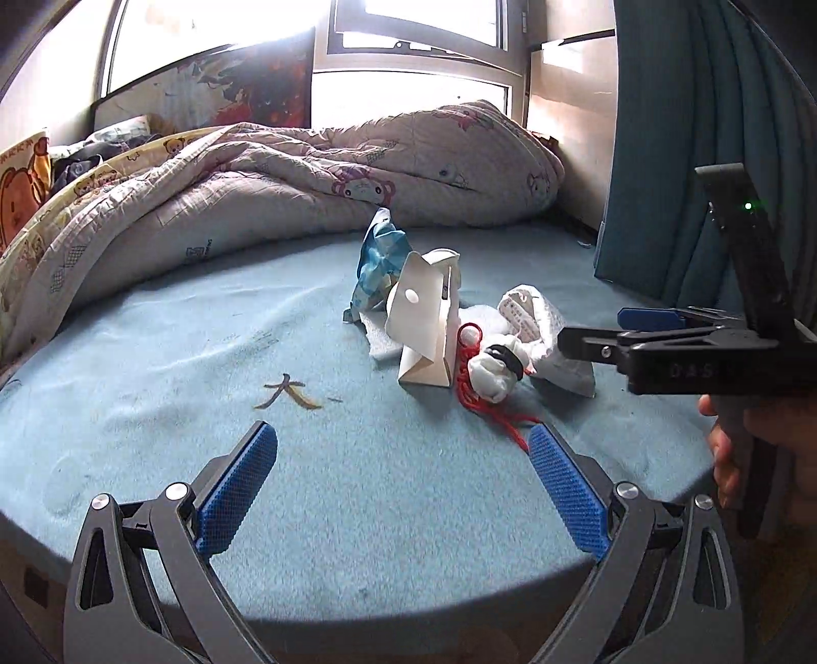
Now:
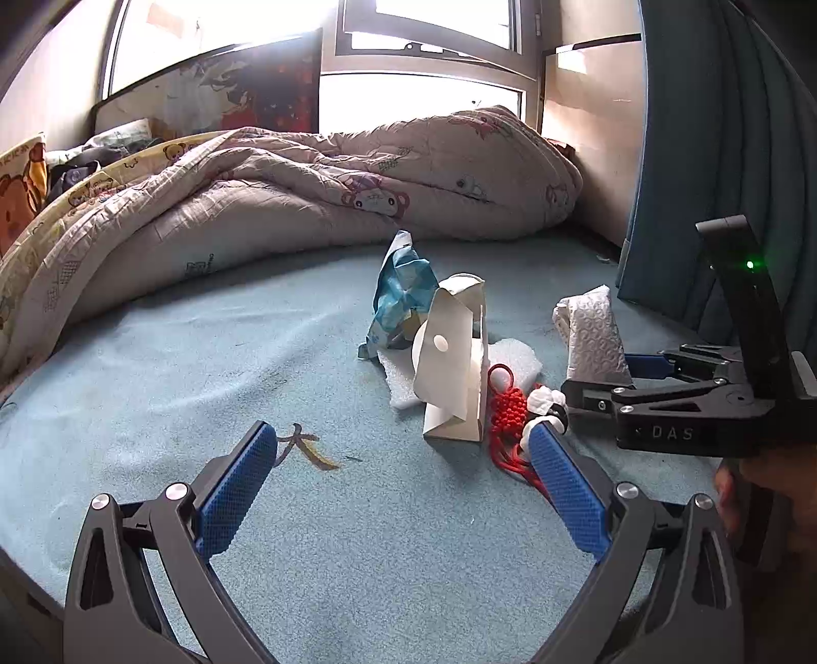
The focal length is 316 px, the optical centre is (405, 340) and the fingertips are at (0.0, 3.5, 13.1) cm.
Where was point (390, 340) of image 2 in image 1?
[372, 306]
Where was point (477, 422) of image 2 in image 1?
[445, 365]
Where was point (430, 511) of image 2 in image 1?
[402, 442]
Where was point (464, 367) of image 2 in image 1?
[433, 317]
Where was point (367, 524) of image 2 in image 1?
[344, 453]
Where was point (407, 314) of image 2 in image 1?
[386, 278]
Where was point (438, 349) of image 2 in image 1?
[409, 301]
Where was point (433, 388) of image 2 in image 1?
[404, 333]
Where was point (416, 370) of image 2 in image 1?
[388, 316]
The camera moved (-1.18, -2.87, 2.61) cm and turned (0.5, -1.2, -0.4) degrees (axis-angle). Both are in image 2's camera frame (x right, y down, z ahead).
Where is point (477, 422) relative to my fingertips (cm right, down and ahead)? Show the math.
Same point in image 1: (445, 365)
Lens distortion: small
With the camera's turn undone = (445, 365) rotated by (-0.5, 1.2, 0.4) degrees = (452, 368)
Parallax in y = 368 − 422 = -54 px
Pixels from centre = 368 − 340 = 28 px
Depth = (focal length × move down − pixels from centre × move ahead) / parallax = (316 × (-2.87) − 28 × 2.61) / (-54) = (-906.92 − 73.08) / (-54) = -980 / (-54) = 18.1 cm
Right of the camera ≈ 4.3 cm
Down from the camera ≈ 4.9 cm
From the fingertips = (right, down, depth) − fingertips = (4.3, 4.9, 18.1) − (0.0, 3.5, 13.1) = (4.3, 1.4, 5.0) cm
If I closed now, would that point be between the fingertips? no
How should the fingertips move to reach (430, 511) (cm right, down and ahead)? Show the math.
Same point in image 1: (402, 442)
Lens distortion: too large to triangulate
Depth by eye ≈ 14.6 cm
Right of the camera ≈ 1.3 cm
Down from the camera ≈ 8.9 cm
From the fingertips = (right, down, depth) − fingertips = (1.3, 8.9, 14.6) − (0.0, 3.5, 13.1) = (1.3, 5.4, 1.5) cm
If I closed now, would that point be between the fingertips? no
